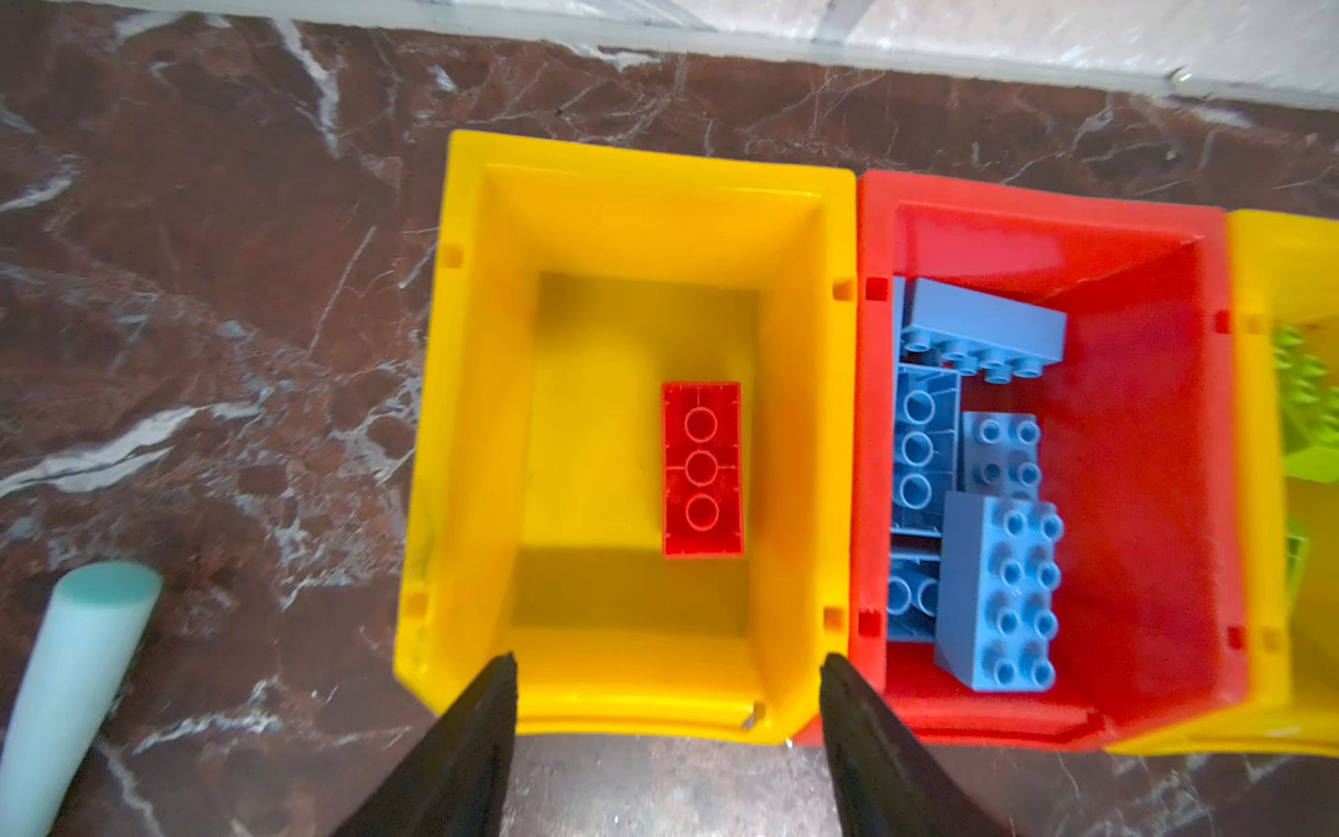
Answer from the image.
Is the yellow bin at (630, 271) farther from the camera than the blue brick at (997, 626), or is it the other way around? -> yellow bin
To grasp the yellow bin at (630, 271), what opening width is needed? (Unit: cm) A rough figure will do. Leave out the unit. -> 12
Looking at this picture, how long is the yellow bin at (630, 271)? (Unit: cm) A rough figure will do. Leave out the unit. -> 18
